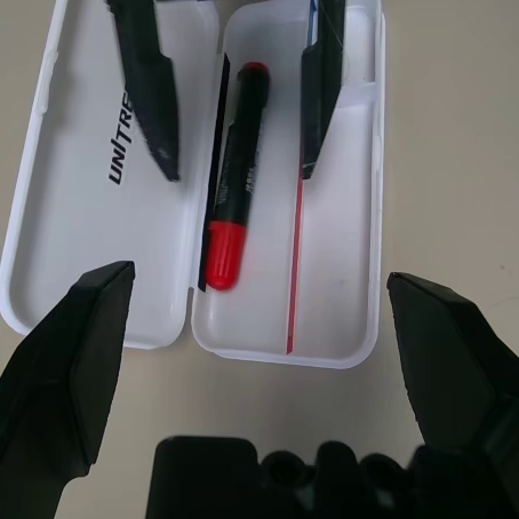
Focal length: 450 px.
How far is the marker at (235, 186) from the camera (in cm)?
24.2
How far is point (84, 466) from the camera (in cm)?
9.0
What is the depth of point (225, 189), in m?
0.23
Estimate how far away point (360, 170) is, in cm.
22.0
